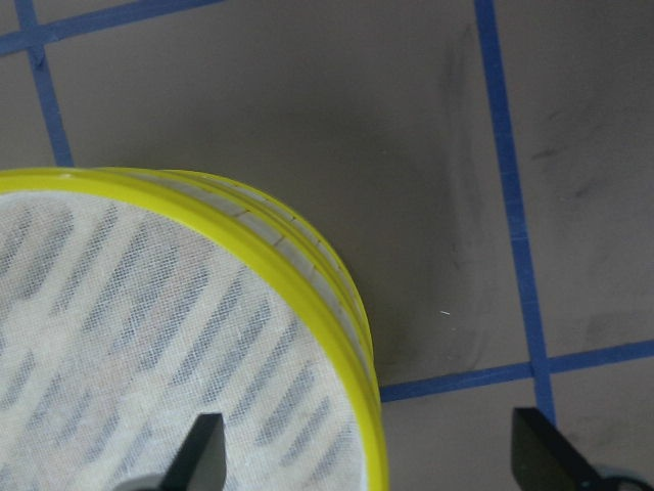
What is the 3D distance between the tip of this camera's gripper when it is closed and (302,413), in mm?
36

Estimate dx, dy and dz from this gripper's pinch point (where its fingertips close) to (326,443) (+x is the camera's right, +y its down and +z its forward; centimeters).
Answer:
(-1.3, 1.9, 2.6)

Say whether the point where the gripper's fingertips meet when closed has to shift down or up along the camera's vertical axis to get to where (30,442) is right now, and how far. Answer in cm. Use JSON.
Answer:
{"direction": "down", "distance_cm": 2.4}

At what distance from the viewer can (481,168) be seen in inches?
10.08

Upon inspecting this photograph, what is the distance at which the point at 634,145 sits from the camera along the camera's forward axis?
0.251 meters

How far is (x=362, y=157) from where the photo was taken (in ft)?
0.845

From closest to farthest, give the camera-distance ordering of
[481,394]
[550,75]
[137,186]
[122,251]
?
[137,186], [122,251], [550,75], [481,394]

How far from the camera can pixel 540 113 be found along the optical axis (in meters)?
0.250

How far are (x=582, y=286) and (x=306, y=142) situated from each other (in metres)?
0.174

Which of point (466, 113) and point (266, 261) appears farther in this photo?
point (466, 113)

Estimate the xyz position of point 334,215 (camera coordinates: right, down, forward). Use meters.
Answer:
(0.001, -0.015, 0.263)

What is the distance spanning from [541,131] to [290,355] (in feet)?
0.584

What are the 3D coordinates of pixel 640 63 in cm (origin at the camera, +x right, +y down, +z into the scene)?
(16.0, -9.3, 24.5)

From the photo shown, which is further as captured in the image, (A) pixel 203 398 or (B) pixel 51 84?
(B) pixel 51 84

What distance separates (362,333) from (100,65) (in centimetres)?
20.1

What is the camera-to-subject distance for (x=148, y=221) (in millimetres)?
173

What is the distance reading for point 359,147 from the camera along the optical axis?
25.7cm

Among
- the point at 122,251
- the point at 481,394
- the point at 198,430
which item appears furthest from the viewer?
the point at 481,394

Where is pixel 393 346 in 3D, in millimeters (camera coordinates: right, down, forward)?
(35, 60, 273)

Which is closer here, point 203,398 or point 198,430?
point 198,430

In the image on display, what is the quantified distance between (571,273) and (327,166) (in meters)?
0.148

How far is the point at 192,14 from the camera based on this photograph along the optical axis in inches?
9.84

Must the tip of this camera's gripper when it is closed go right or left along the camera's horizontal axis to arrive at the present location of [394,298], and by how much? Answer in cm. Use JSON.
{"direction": "right", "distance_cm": 2.4}

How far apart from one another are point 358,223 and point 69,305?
145 millimetres

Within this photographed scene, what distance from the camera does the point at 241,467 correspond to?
7.61 inches

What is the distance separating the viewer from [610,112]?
24.9 cm

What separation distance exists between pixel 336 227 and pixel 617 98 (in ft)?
0.536
